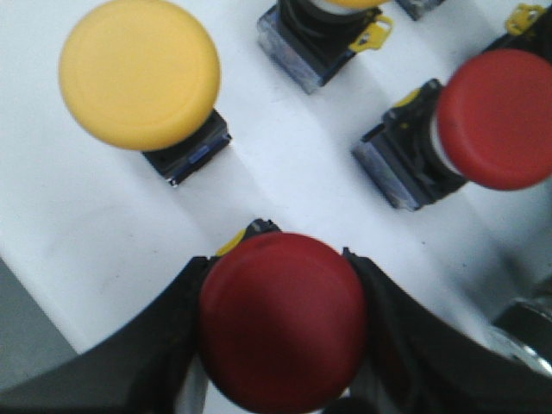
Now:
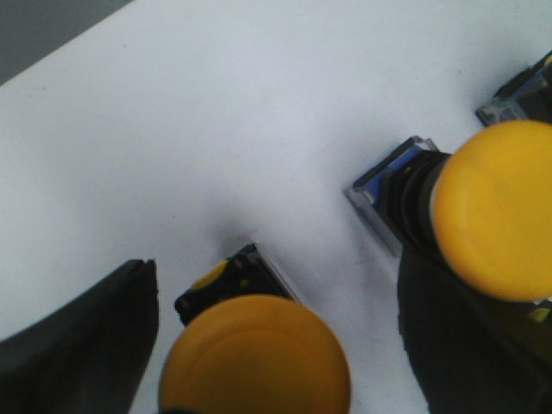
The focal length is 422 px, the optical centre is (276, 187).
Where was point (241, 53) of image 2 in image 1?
out of view
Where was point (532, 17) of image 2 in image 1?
out of view
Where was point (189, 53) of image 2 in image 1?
out of view
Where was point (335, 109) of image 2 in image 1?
out of view
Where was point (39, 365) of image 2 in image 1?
on the gripper
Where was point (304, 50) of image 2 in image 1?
out of view
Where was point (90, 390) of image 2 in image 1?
on the gripper
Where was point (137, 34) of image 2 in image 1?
out of view
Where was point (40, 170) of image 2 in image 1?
out of view
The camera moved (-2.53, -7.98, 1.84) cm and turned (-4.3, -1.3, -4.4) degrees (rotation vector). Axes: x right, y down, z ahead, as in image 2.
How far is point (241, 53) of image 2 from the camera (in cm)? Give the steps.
Same point in image 1: out of view, so can't triangulate
Estimated depth ≈ 15.8 cm
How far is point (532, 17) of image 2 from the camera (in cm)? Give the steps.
Same point in image 1: out of view, so can't triangulate
Estimated depth ≈ 16.8 cm
